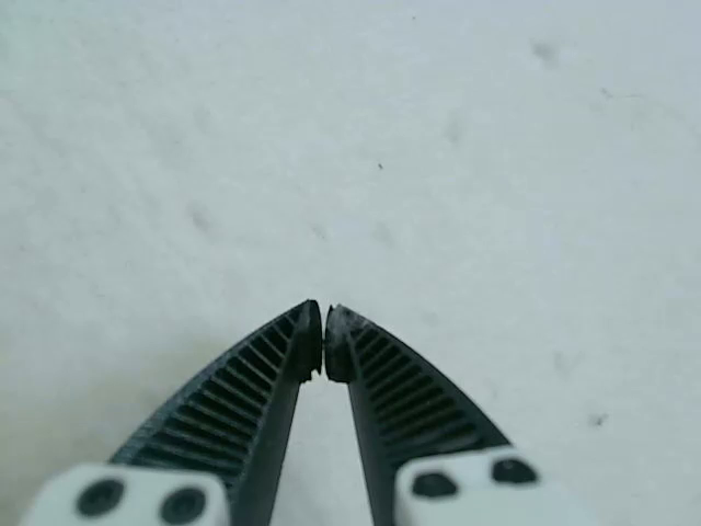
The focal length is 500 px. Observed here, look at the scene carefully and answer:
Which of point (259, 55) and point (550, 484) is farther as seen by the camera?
point (259, 55)

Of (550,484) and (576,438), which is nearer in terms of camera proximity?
(550,484)

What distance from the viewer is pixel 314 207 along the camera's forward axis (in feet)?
0.673

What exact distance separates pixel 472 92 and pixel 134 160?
0.151 meters

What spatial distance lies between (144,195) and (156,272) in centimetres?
3.3

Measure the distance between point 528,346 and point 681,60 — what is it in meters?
0.169

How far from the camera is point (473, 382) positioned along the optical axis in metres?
0.188

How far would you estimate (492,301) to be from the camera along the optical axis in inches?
7.82

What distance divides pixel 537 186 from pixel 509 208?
0.017 meters

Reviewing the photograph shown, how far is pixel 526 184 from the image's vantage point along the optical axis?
0.712 feet

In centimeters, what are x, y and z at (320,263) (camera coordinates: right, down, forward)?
(-1.0, 0.3, 19.7)

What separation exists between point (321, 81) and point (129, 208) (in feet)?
0.326

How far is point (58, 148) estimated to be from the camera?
0.203 m

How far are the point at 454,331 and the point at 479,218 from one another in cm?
5.0

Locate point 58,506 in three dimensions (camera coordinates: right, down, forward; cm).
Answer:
(-4.0, 3.5, 6.9)

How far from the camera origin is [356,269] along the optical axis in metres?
0.198

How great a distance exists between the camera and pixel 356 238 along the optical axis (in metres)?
0.202

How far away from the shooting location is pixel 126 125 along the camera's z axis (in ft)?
0.686

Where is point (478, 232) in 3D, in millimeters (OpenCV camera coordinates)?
(56, -10, 208)

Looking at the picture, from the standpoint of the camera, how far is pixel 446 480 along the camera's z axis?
75 mm

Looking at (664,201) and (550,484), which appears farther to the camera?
(664,201)
